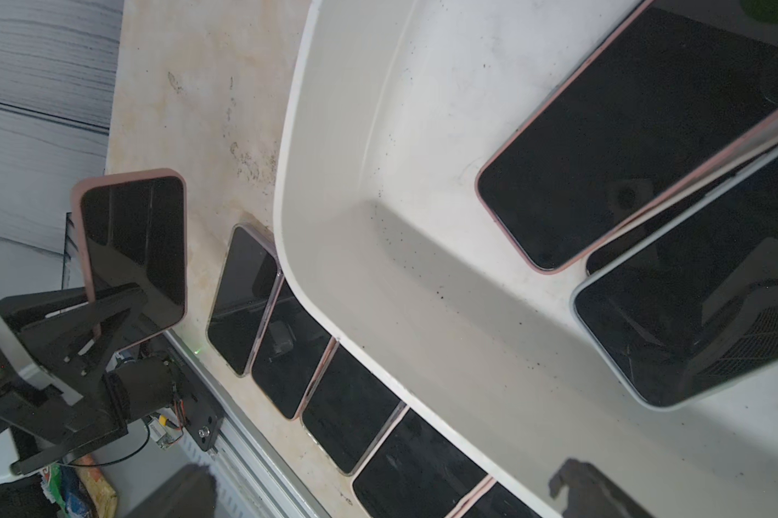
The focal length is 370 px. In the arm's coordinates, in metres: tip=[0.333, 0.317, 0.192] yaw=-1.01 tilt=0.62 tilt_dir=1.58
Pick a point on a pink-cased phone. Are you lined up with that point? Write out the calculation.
Pink-cased phone: at (664, 103)
Where the gripper would land, going straight down: (527, 302)
Error right in the image: about 0.060 m
Error up in the image: about 0.105 m
Image right, in the arm's axes = (cos(yaw), sin(yaw)) = (cos(-1.01), sin(-1.01)) = (0.532, -0.847)
Image up, in the arm's axes = (-sin(yaw), cos(yaw)) = (0.847, 0.532)
Move = error right * image right + error up * image up = 0.060 * (0.532, -0.847) + 0.105 * (0.847, 0.532) = (0.121, 0.005) m
New position = tip + move = (0.333, 0.317) + (0.121, 0.005) = (0.454, 0.322) m
Distance to move = sqrt(0.121^2 + 0.005^2) = 0.121 m
Lined up (within 0.02 m)? 0.121 >= 0.02, so no
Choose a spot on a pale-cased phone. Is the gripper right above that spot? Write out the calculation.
Pale-cased phone: at (757, 251)
Where the gripper would land, going straight down: (527, 302)
Error right in the image: about 0.100 m
Error up in the image: about 0.042 m
Image right, in the arm's axes = (cos(yaw), sin(yaw)) = (cos(-1.01), sin(-1.01)) = (0.532, -0.847)
Image up, in the arm's axes = (-sin(yaw), cos(yaw)) = (0.847, 0.532)
Move = error right * image right + error up * image up = 0.100 * (0.532, -0.847) + 0.042 * (0.847, 0.532) = (0.089, -0.062) m
New position = tip + move = (0.333, 0.317) + (0.089, -0.062) = (0.422, 0.255) m
Distance to move = sqrt(0.089^2 + (-0.062)^2) = 0.108 m
Lined up (within 0.02 m)? 0.108 >= 0.02, so no
